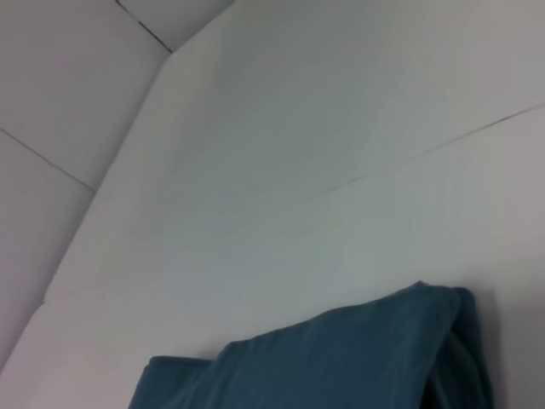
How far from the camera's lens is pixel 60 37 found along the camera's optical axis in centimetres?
94.1

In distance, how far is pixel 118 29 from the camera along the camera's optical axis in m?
1.037

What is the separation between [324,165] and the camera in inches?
17.55

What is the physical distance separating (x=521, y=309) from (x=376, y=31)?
34.7 centimetres

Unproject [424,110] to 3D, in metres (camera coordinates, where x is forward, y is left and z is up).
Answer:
(0.392, -0.111, 0.073)

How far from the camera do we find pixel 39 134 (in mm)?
878

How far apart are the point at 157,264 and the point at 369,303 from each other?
1.061 ft

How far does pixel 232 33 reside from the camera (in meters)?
0.865

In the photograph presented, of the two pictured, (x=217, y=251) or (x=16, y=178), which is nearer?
(x=217, y=251)

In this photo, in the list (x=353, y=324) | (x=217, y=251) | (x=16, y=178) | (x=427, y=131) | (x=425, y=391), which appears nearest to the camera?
(x=425, y=391)

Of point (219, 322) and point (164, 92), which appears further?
point (164, 92)

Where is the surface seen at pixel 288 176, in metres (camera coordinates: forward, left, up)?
(0.478, -0.010, 0.028)

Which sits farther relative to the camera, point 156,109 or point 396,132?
point 156,109

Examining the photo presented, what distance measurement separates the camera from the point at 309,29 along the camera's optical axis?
0.643 metres

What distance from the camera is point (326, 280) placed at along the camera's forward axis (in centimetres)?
36.0

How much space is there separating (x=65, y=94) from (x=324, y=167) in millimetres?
659

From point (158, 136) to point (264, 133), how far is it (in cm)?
32.8

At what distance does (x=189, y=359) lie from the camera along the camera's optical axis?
0.398 meters

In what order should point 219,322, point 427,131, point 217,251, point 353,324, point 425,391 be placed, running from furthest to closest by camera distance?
point 217,251
point 219,322
point 427,131
point 353,324
point 425,391

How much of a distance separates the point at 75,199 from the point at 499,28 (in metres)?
0.738

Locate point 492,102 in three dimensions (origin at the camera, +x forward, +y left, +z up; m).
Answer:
(0.346, -0.143, 0.069)

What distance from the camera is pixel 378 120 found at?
427mm

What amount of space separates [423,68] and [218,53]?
510 mm
